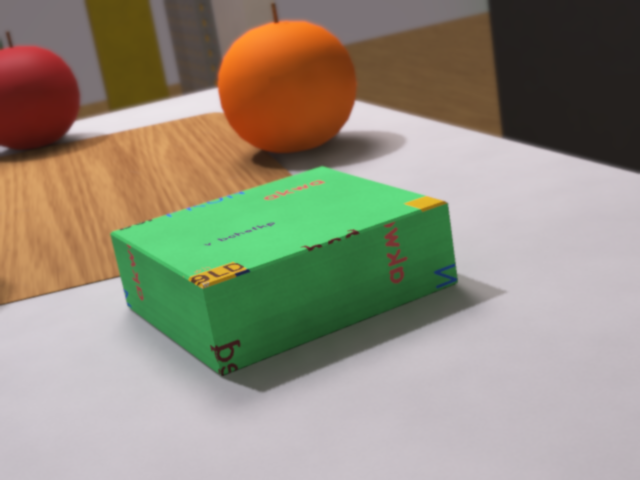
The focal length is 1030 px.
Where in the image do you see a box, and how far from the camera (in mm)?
[284, 264], 297 mm

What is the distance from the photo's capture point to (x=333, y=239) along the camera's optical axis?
0.998ft

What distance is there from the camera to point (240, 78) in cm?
50.0

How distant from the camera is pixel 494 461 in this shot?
0.231 m

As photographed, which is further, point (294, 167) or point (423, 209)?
point (294, 167)

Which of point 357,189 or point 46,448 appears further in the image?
point 357,189

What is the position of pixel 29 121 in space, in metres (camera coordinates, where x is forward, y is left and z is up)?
(0.620, 0.174, 0.071)

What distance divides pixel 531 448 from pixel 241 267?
101 mm

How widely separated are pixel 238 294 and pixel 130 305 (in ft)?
0.251

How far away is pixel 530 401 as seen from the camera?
9.97 inches

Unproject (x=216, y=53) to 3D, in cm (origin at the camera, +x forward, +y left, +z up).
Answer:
(357.9, 35.8, 64.5)

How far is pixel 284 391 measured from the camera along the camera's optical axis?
280mm

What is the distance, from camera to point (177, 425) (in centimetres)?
27.1

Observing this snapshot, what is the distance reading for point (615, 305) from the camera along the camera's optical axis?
29.7 centimetres

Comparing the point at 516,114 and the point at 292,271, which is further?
the point at 516,114

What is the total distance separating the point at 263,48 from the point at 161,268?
0.212 metres

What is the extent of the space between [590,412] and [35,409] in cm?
15.3

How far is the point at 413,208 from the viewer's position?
32.0 centimetres
